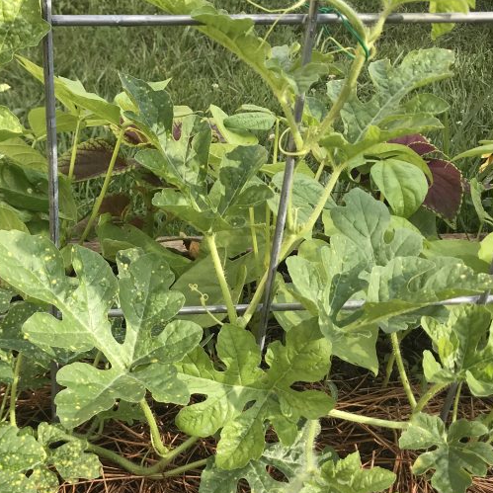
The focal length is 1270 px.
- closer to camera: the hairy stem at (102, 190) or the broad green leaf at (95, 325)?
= broad green leaf
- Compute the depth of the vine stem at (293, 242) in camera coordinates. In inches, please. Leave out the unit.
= 37.5
